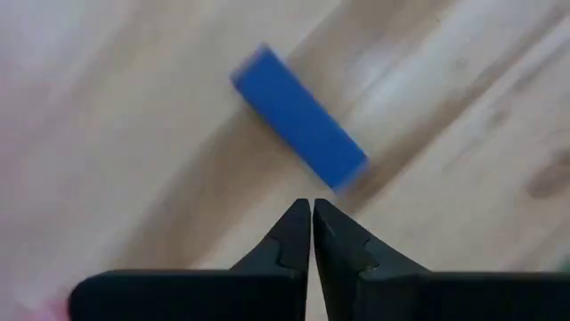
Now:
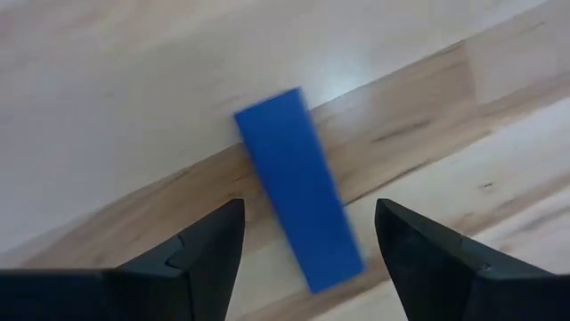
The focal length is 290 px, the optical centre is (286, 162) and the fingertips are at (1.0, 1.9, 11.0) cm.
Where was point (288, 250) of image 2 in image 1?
[309, 171]
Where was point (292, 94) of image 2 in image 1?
[269, 58]
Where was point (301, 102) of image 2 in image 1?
[279, 63]
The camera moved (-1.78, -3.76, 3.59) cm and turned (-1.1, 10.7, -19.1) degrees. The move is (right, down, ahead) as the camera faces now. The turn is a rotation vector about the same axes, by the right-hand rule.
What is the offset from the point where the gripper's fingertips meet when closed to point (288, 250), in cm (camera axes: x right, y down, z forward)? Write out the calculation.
Match in image 1: (309, 171)
Lens distortion: small
Corrected for the turn = (309, 171) rotated by (1.1, -10.7, 19.1) degrees = (252, 164)
Disparity in y = 164 - 250 = -86 px
Pixels from centre = 164 - 162 = 2 px
Depth = (focal length * move down - pixels from centre * move ahead) / disparity = (290 * (-3.76) - 2 * 3.59) / (-86) = (-1090.4 - 7.18) / (-86) = -1097.58 / (-86) = 12.8 cm
Right of the camera = (x - centre x) * depth / focal length = (288 - 286) * 12.8 / 290 = 0.1 cm
Down from the camera = (y - centre y) * depth / focal length = (250 - 162) * 12.8 / 290 = 3.9 cm
From the fingertips = (right, down, depth) - fingertips = (0.1, 3.9, 12.8) - (1.0, 1.9, 11.0) = (-0.9, 2.0, 1.8) cm
Would the fingertips close on that exact spot? no
